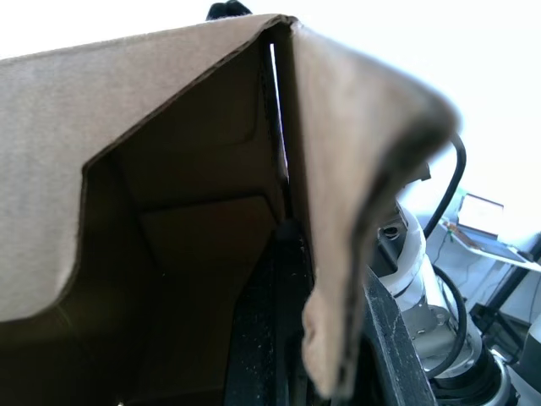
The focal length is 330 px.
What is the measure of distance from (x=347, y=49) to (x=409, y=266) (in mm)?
151

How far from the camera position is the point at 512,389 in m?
0.26

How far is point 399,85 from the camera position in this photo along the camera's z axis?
0.160 feet

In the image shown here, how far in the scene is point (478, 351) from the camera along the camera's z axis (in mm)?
249

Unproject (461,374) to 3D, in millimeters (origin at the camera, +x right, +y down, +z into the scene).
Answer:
(146, 134, 254)

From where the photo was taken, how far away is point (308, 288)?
0.07m

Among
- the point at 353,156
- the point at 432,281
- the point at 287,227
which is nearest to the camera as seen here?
the point at 353,156

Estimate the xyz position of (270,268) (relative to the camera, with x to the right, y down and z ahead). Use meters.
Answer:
(0.000, 0.015, 0.073)

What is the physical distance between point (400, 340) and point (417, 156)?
38 millimetres

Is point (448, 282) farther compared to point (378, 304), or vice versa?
point (448, 282)

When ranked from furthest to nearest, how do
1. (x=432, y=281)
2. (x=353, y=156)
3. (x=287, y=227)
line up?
(x=432, y=281)
(x=287, y=227)
(x=353, y=156)

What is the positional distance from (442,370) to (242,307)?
24.9 centimetres

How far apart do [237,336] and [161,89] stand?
45 millimetres

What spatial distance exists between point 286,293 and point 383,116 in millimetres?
39

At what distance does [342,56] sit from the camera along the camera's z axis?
6.1cm

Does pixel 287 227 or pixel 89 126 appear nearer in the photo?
pixel 89 126

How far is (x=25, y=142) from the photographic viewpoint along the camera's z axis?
55 millimetres

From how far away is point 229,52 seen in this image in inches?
2.19

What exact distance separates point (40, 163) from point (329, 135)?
0.05 meters

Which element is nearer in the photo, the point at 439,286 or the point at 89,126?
the point at 89,126

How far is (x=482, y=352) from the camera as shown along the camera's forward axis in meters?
0.25

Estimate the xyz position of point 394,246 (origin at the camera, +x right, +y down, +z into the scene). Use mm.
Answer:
(67, 25, 184)

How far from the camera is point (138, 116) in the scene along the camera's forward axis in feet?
0.17
